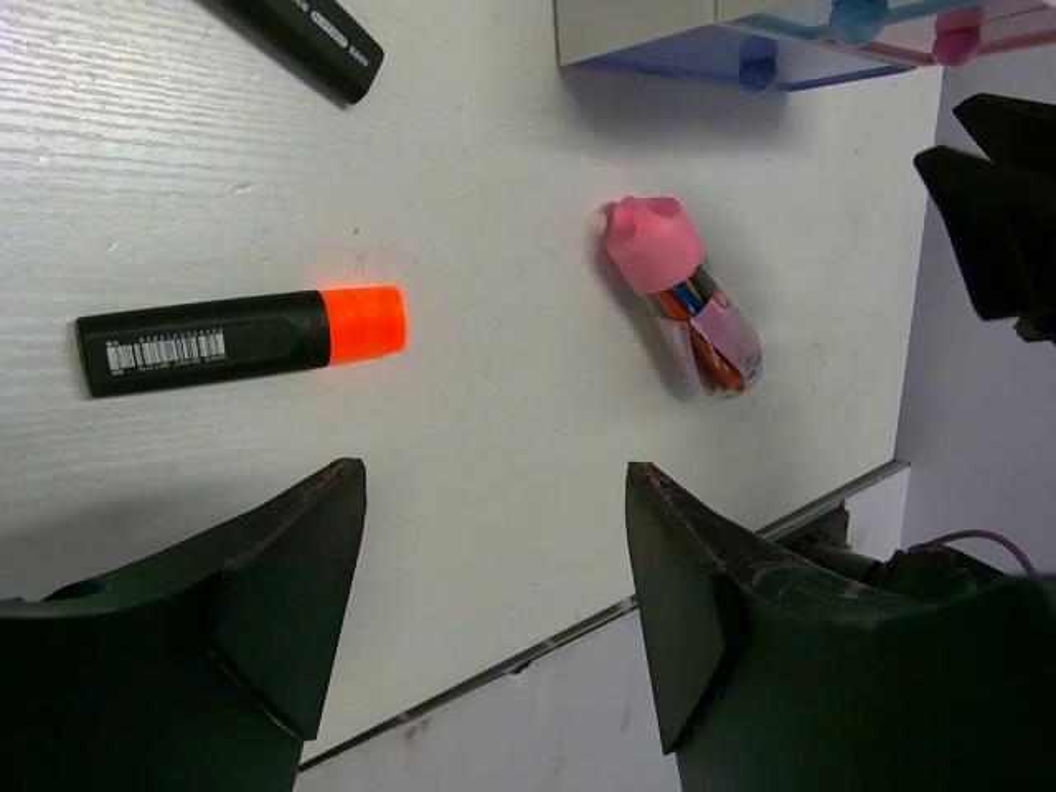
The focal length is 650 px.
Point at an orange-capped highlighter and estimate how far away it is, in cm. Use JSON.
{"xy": [251, 337], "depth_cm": 21.0}
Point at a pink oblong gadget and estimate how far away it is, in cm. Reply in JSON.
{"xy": [654, 243], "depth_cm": 31.2}
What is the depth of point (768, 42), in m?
0.289
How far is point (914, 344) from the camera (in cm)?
71.9
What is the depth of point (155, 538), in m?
0.213
